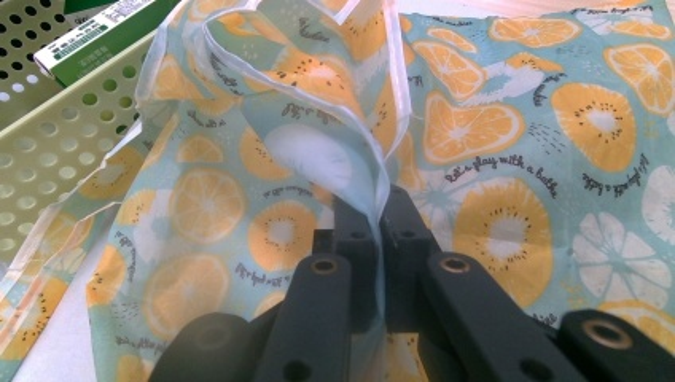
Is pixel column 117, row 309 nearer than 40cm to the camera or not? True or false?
true

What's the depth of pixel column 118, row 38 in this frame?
21.9cm from the camera.

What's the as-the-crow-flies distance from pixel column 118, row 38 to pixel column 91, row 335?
18.1cm

